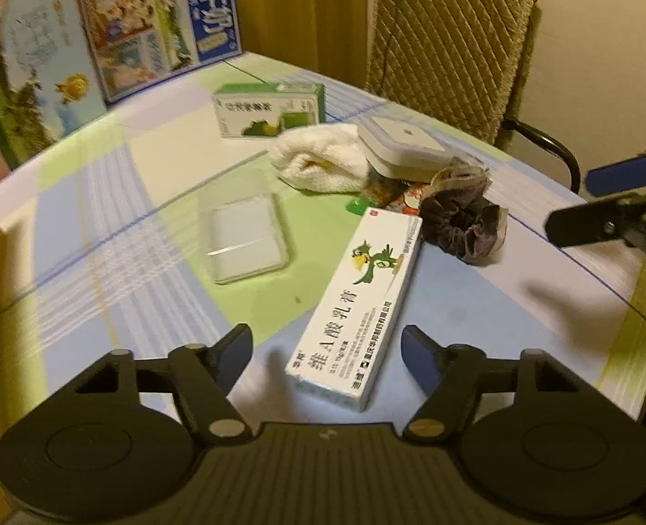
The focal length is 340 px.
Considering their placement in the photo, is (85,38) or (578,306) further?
(85,38)

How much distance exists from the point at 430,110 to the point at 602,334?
0.76 meters

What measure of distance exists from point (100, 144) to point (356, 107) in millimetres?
355

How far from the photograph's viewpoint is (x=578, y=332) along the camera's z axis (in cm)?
18.0

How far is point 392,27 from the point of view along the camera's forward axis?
71.9 centimetres

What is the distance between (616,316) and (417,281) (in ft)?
0.54

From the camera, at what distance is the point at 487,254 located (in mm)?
216

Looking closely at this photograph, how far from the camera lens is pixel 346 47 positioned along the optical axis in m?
0.86

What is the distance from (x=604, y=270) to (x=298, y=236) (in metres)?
0.25

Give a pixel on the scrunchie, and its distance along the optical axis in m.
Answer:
[464,227], 0.218 m

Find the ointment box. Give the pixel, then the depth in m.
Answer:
(359, 305), 0.179 m

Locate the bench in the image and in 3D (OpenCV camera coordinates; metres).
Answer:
(497, 324), at (0.109, 0.040, 0.193)

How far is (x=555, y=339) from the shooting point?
180 millimetres

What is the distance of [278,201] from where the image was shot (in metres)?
0.28

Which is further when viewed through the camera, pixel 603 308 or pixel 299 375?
pixel 603 308

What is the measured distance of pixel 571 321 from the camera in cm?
18.6

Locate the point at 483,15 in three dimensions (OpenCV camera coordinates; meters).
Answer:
(0.347, -0.529, 0.532)

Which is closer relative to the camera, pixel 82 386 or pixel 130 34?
pixel 82 386

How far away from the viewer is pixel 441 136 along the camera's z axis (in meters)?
0.34

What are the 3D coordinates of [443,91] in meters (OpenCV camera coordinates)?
(0.295, -0.418, 0.725)
